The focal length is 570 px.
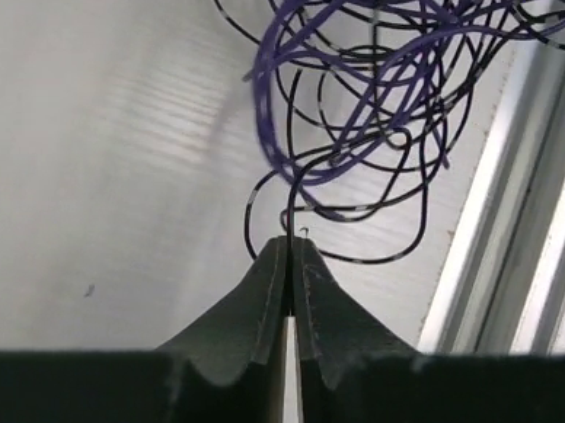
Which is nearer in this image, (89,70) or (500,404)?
(500,404)

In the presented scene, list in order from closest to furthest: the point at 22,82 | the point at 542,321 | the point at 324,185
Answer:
1. the point at 22,82
2. the point at 324,185
3. the point at 542,321

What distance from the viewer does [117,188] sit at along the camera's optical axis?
0.665 feet

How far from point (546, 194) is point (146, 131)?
168 millimetres

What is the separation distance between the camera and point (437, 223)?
230mm

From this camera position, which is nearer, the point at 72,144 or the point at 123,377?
the point at 123,377

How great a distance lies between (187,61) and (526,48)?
5.64 inches

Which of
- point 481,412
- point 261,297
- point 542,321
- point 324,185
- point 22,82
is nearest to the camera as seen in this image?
point 481,412

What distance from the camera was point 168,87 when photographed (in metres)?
0.20

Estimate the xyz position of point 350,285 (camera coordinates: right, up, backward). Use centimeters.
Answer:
(2.5, -2.9, -22.3)

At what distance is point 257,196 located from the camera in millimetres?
213

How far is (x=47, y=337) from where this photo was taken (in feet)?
0.66

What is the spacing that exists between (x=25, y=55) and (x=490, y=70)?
0.590 ft

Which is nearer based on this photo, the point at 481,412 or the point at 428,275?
the point at 481,412

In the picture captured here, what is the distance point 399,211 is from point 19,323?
146mm

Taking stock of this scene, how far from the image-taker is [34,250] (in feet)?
0.65

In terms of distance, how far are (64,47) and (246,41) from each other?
6.4 cm

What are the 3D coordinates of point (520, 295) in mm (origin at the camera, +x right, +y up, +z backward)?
(100, -36, -240)

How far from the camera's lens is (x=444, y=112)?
0.739 feet

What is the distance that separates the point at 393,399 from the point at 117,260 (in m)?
0.18

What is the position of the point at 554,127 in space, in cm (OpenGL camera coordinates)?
(11.6, 3.6, -24.2)

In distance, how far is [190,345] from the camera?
0.08m

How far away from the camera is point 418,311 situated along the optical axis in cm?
23.0
